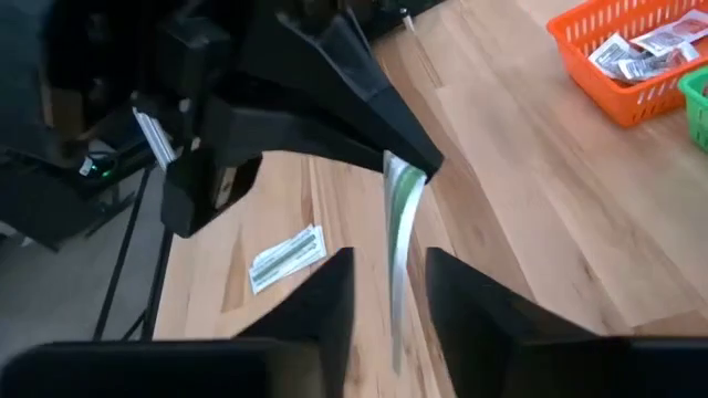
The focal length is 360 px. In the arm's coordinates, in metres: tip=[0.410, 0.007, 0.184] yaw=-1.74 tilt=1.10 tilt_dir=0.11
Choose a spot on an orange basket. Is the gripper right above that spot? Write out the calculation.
Orange basket: pixel (581, 29)
Where the gripper would land: (395, 259)
Gap right in the picture ~ 0.138 m
Gap up in the picture ~ 0.267 m
Picture right, in the arm's axes = (cos(yaw), sin(yaw)) = (cos(-1.74), sin(-1.74)) = (-0.168, -0.986)
Picture up, in the arm's axes = (-sin(yaw), cos(yaw)) = (0.986, -0.168)
Move = gap right * picture right + gap up * picture up = 0.138 * (-0.168, -0.986) + 0.267 * (0.986, -0.168) = (0.240, -0.181) m
Goal = tip + move = (0.410, 0.007) + (0.240, -0.181) = (0.650, -0.174) m
Distance to move = sqrt(0.240**2 + (-0.181)**2) = 0.301 m
Lined up (within 0.02 m)? 0.301 >= 0.02, so no
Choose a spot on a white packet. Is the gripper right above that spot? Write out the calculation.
White packet: pixel (687, 29)
Where the gripper would land: (395, 259)
Gap right in the picture ~ 0.215 m
Gap up in the picture ~ 0.257 m
Picture right, in the arm's axes = (cos(yaw), sin(yaw)) = (cos(-1.74), sin(-1.74)) = (-0.168, -0.986)
Picture up, in the arm's axes = (-sin(yaw), cos(yaw)) = (0.986, -0.168)
Move = gap right * picture right + gap up * picture up = 0.215 * (-0.168, -0.986) + 0.257 * (0.986, -0.168) = (0.217, -0.255) m
Goal = tip + move = (0.410, 0.007) + (0.217, -0.255) = (0.627, -0.248) m
Distance to move = sqrt(0.217**2 + (-0.255)**2) = 0.335 m
Lined up (within 0.02 m)? 0.335 >= 0.02, so no
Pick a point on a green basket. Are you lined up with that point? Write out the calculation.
Green basket: pixel (691, 83)
Where the gripper would land: (395, 259)
Gap right in the picture ~ 0.164 m
Gap up in the picture ~ 0.154 m
Picture right, in the arm's axes = (cos(yaw), sin(yaw)) = (cos(-1.74), sin(-1.74)) = (-0.168, -0.986)
Picture up, in the arm's axes = (-sin(yaw), cos(yaw)) = (0.986, -0.168)
Move = gap right * picture right + gap up * picture up = 0.164 * (-0.168, -0.986) + 0.154 * (0.986, -0.168) = (0.124, -0.188) m
Goal = tip + move = (0.410, 0.007) + (0.124, -0.188) = (0.534, -0.181) m
Distance to move = sqrt(0.124**2 + (-0.188)**2) = 0.225 m
Lined up (within 0.02 m)? 0.225 >= 0.02, so no
